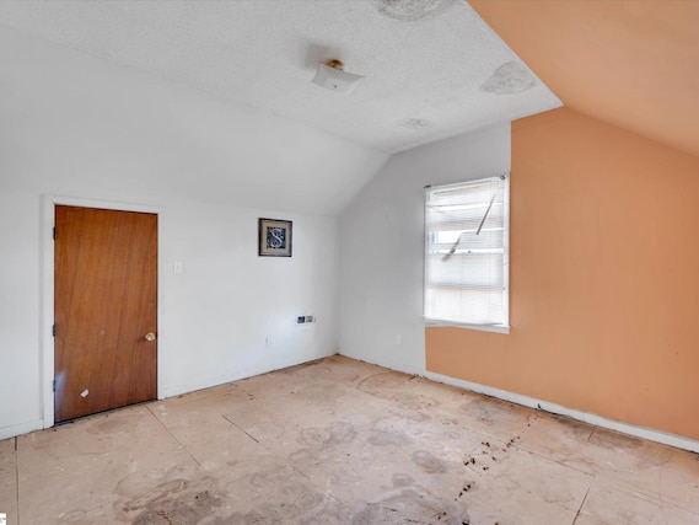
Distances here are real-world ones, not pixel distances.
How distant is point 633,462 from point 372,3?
3.17 metres

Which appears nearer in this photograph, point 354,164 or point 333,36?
point 333,36

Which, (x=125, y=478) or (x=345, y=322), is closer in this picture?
(x=125, y=478)

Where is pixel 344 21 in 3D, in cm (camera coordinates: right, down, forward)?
(-2, -124, 182)

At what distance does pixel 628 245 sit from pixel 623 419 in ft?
4.45

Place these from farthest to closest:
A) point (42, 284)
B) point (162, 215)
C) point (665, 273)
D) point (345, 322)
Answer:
point (345, 322), point (162, 215), point (42, 284), point (665, 273)

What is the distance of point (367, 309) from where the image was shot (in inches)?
180

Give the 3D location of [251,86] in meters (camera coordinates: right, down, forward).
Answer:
(-0.71, -1.27, 2.59)

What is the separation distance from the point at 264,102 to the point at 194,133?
2.18 ft

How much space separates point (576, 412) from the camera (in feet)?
9.49

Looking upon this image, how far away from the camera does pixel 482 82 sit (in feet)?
8.11

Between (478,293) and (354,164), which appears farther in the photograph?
(354,164)

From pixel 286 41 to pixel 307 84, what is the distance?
1.70ft

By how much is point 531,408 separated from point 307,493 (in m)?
2.17

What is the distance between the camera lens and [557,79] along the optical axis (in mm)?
2229

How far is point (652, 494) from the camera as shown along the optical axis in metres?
1.97

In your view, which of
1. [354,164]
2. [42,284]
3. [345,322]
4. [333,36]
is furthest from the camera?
[345,322]

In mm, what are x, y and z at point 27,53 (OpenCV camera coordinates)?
(-1825, -1188, 2088)

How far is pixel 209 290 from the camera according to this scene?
3811 mm

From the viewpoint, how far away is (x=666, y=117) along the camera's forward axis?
1.94 m

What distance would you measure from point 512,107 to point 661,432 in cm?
273

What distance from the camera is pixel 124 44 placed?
82.2 inches

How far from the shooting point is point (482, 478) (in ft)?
7.09
